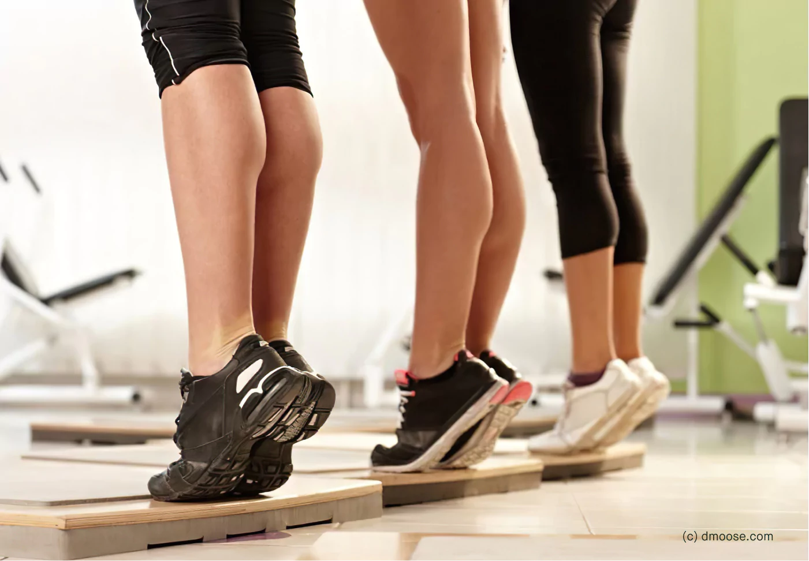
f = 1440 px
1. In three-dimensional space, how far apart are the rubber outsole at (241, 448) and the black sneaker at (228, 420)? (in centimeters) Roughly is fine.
They're about 3 cm apart.
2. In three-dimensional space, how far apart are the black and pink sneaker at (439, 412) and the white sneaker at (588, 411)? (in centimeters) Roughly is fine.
They're about 48 cm apart.
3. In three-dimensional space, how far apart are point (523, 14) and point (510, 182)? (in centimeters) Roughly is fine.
They're about 32 cm apart.
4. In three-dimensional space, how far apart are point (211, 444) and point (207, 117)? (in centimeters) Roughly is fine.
They're about 34 cm apart.
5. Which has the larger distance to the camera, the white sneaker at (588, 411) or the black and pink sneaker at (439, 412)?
The white sneaker, by depth.
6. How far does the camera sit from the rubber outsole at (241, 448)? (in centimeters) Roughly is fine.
I'd estimate 149 cm.
